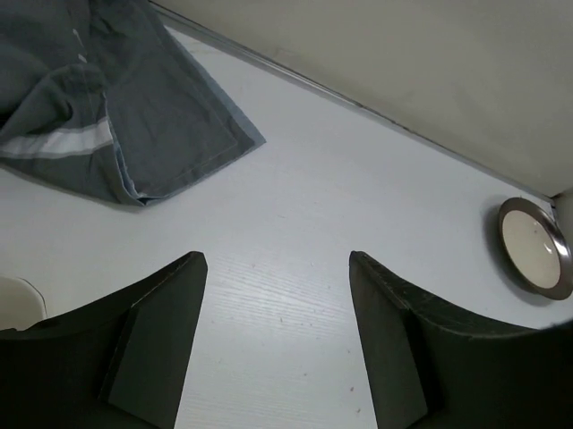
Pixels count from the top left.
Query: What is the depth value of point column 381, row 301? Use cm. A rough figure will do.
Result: 10 cm
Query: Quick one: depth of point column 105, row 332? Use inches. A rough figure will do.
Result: 3 in
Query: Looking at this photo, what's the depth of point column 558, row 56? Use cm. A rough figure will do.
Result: 58 cm
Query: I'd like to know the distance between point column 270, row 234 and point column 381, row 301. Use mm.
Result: 397 mm
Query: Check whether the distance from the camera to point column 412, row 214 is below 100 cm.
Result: Yes
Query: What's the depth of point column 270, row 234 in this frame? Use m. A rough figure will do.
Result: 0.49 m
